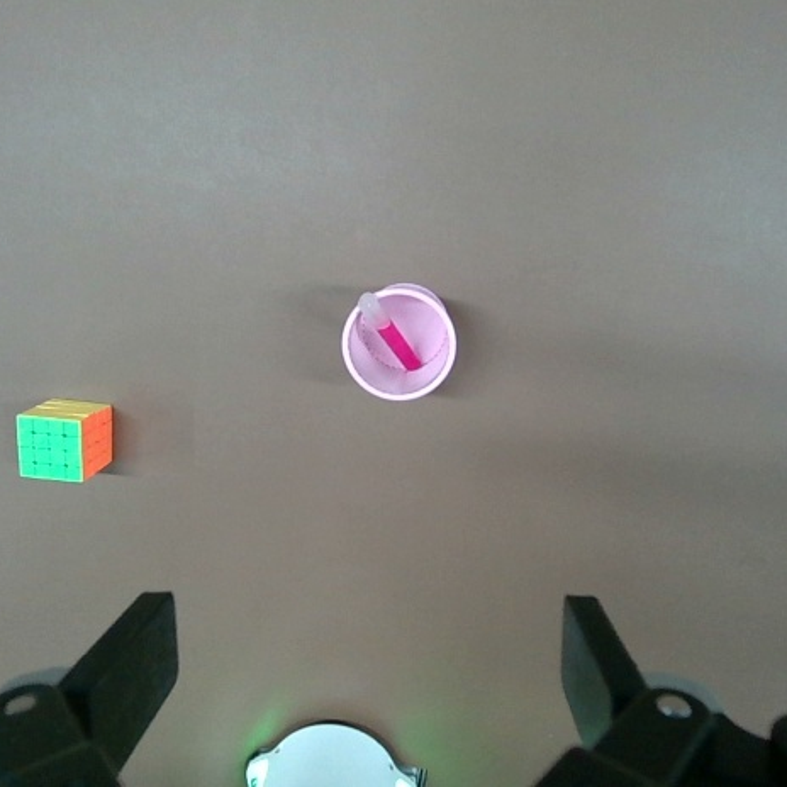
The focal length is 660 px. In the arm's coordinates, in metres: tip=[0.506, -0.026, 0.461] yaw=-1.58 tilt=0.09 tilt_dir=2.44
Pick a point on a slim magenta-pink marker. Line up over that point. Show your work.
Slim magenta-pink marker: pixel (394, 340)
Spot straight below the gripper: (425, 394)
Offset right in the picture ≈ -0.025 m
Offset up in the picture ≈ 0.041 m
Picture right, in the arm's axes = (cos(yaw), sin(yaw)) = (cos(-1.58), sin(-1.58)) = (-0.009, -1.000)
Picture up, in the arm's axes = (-sin(yaw), cos(yaw)) = (1.000, -0.009)
Move = offset right · picture right + offset up · picture up = -0.025 · (-0.009, -1.000) + 0.041 · (1.000, -0.009) = (0.041, 0.025) m
Target = tip + move = (0.506, -0.026) + (0.041, 0.025) = (0.547, -0.001) m
Distance to move = √(0.041² + 0.025²) = 0.048 m
Already lined up (within 0.02 m)? 0.048 ≥ 0.02, so no
